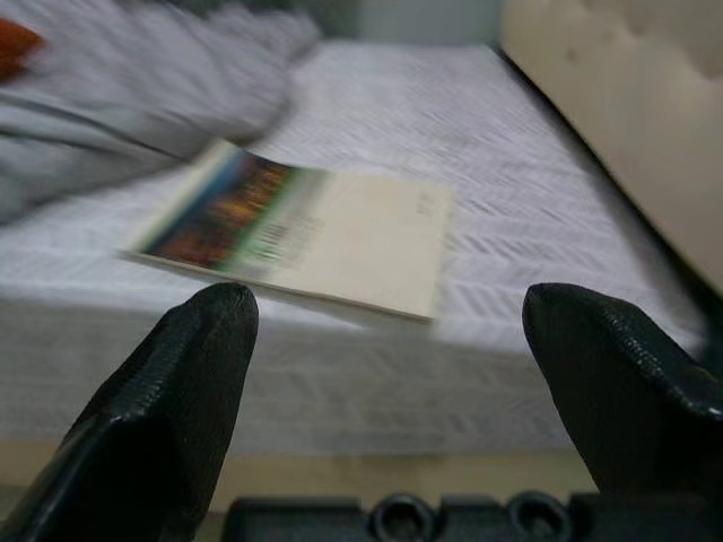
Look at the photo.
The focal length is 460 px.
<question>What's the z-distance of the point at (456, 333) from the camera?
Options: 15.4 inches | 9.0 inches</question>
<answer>15.4 inches</answer>
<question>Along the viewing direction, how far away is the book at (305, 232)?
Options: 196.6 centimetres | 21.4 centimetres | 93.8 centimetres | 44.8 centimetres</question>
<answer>44.8 centimetres</answer>
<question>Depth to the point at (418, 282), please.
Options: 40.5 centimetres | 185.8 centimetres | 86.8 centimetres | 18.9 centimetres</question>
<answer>40.5 centimetres</answer>
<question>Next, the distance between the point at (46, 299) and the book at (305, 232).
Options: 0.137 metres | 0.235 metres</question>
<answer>0.235 metres</answer>
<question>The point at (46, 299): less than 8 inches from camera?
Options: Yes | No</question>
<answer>No</answer>
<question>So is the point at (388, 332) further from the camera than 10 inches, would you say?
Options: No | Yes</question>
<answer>Yes</answer>
